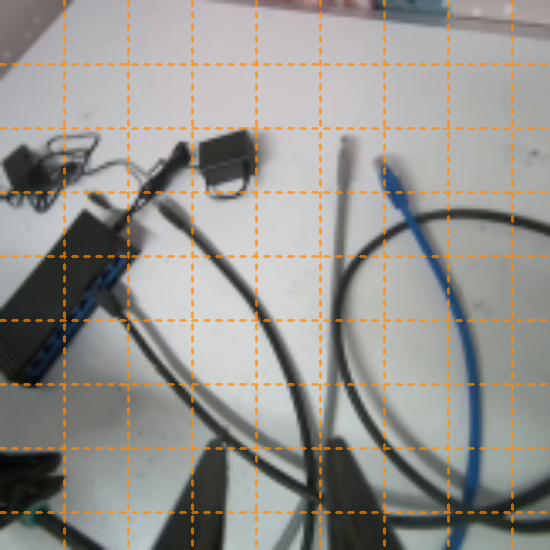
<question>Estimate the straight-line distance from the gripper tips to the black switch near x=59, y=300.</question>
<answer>about 29.6 cm</answer>
